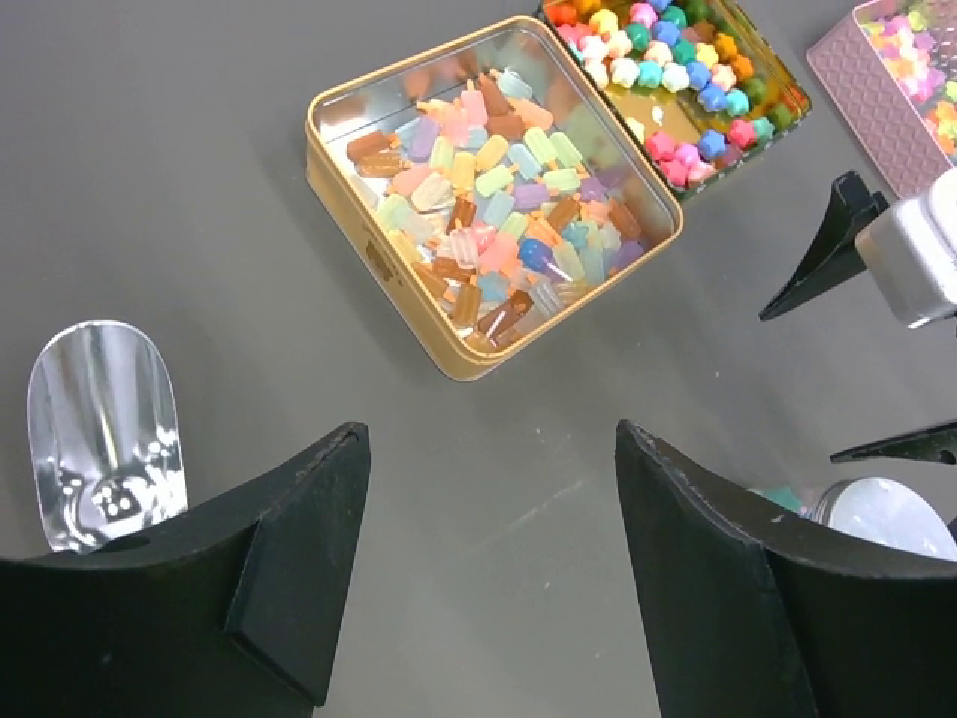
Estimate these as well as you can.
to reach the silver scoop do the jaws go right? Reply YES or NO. NO
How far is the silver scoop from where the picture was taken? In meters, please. About 0.263 meters
